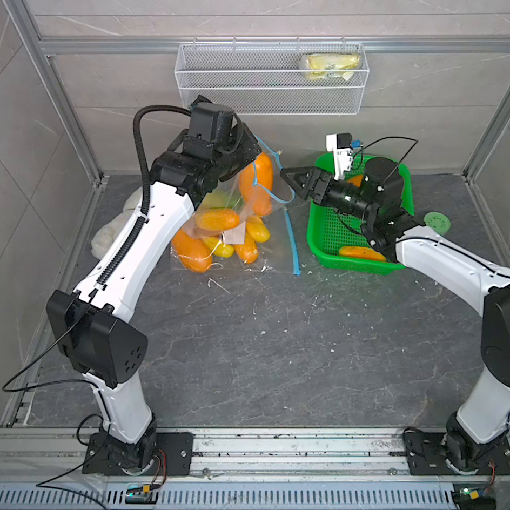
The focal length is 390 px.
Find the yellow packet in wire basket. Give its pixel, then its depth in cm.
(313, 61), 87.1 cm
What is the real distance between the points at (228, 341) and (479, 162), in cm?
92.2
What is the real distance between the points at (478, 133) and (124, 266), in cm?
108.4
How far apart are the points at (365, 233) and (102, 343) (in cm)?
46.1
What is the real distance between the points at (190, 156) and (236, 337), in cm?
48.5
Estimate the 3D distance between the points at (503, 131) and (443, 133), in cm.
15.8
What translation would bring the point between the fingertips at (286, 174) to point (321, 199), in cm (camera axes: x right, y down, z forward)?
6.1, 5.3, -7.2
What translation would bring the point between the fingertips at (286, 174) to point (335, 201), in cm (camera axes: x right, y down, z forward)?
8.8, 5.6, -6.2
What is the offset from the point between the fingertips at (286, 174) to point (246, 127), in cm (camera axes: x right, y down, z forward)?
-7.8, -7.3, -11.1
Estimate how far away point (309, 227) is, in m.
0.980
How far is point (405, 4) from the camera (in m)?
0.882
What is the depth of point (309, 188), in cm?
72.2
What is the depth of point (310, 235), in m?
0.966
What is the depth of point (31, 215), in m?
0.946
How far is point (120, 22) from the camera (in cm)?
91.4
